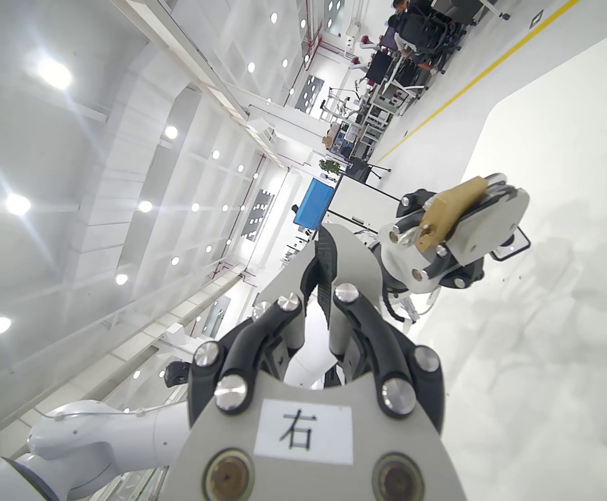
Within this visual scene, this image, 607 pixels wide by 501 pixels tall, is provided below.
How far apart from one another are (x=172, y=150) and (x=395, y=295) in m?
4.12

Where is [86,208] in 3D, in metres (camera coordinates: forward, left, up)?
(2.543, 2.677, 0.364)

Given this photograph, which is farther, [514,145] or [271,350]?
[514,145]

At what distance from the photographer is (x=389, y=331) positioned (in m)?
0.07

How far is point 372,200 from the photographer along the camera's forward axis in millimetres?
1880

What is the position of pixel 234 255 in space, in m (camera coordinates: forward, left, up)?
(6.323, 2.066, -0.430)

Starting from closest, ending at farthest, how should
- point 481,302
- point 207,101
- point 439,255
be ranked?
point 439,255 < point 481,302 < point 207,101

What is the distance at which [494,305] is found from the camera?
285 mm

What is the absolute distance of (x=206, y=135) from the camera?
399.3 cm

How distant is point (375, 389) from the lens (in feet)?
0.20

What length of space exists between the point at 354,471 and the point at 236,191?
615.5 cm

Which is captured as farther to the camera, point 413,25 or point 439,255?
point 413,25

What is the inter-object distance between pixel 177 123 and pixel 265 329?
166.63 inches

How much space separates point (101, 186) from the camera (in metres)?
2.61

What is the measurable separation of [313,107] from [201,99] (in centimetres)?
335.7

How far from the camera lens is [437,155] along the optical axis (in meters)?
2.42

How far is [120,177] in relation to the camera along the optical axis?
2791mm

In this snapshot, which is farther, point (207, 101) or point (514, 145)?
point (207, 101)

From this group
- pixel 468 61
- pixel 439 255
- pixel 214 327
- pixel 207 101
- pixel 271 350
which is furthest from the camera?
pixel 214 327

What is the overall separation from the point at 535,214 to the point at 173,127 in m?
4.15

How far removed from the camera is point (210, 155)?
4290mm

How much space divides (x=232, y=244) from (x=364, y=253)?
21.454ft

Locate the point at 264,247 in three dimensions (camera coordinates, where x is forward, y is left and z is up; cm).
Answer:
(628.8, 121.3, -21.5)
